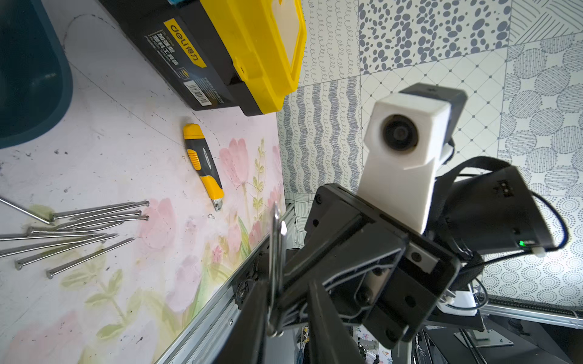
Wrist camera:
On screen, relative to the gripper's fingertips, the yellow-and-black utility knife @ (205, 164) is higher.
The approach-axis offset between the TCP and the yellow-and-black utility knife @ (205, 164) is 248 millimetres.
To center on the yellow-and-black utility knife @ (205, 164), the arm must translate left.
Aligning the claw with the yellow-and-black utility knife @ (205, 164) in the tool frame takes 136 millimetres to the left and 46 millimetres down.
